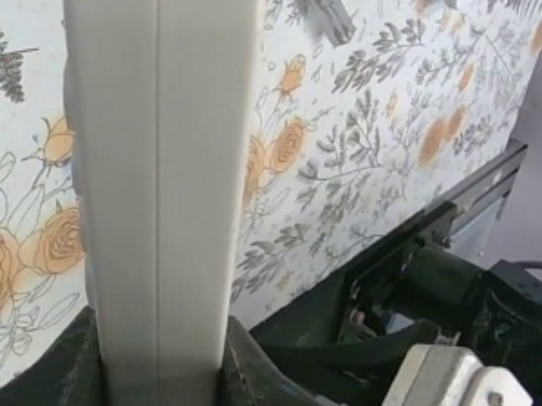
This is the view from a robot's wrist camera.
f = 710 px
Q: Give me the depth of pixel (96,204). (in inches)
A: 3.0
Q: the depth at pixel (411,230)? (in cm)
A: 59.3
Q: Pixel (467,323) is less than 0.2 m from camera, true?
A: No.
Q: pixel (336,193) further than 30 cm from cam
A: Yes.
